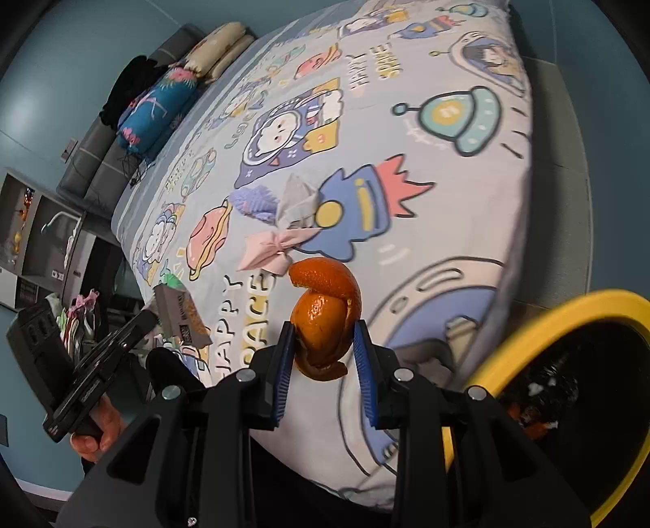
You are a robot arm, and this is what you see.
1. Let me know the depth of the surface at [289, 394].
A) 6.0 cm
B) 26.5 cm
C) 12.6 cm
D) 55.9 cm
B
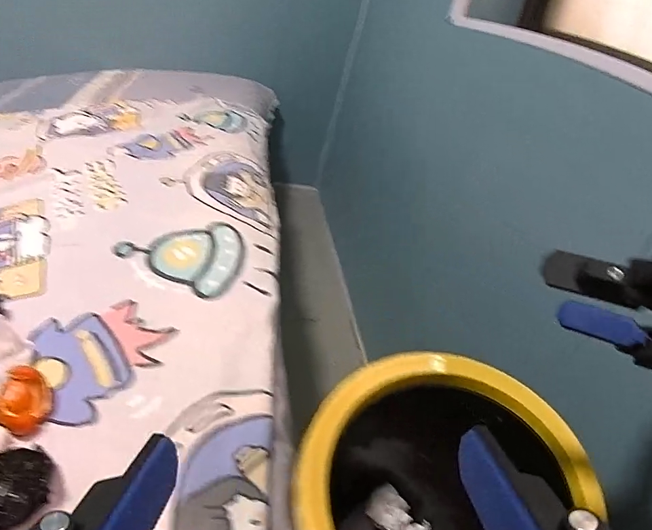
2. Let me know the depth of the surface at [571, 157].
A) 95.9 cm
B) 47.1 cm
B
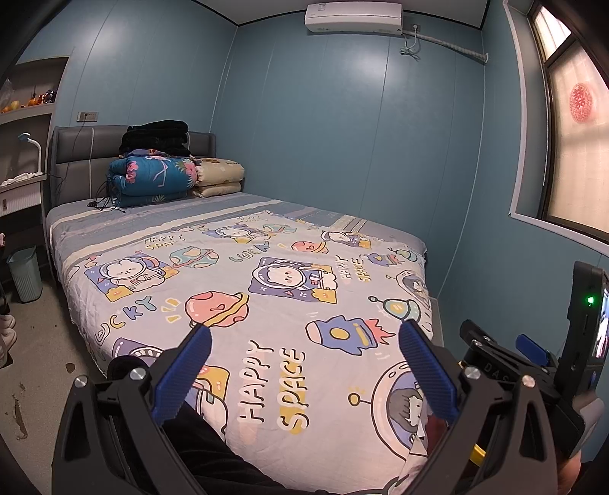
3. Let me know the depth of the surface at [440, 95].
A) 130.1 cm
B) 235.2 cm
A
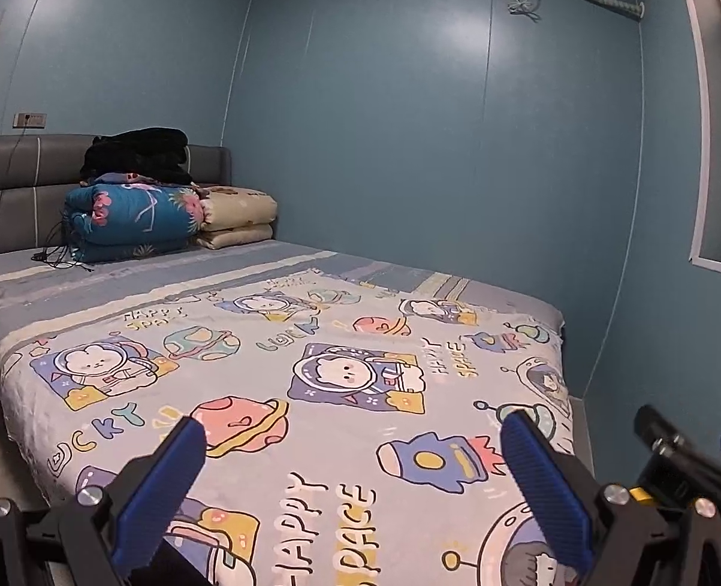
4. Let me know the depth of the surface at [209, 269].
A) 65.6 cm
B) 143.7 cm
B
